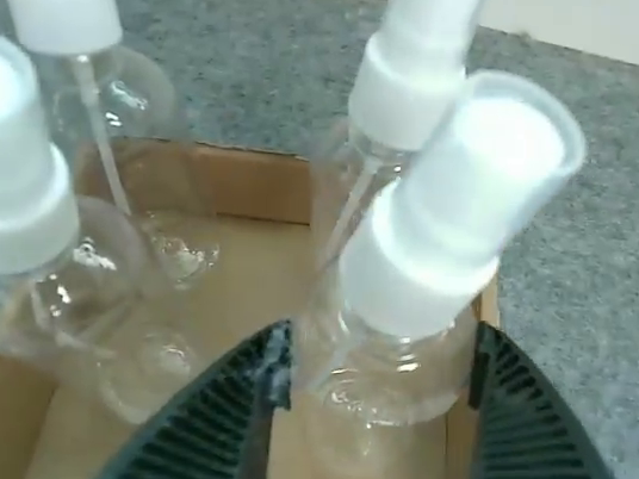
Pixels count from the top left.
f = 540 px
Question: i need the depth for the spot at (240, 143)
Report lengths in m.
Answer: I'd estimate 0.253 metres.

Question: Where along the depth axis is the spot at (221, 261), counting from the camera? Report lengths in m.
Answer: I'd estimate 0.222 metres.

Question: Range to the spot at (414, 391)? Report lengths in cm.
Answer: That's 11.9 centimetres.

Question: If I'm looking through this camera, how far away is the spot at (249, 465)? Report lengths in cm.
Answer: 9.1 centimetres from the camera.

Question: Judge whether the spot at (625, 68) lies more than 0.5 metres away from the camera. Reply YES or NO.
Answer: NO

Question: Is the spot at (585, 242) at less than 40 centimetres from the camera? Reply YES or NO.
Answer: YES

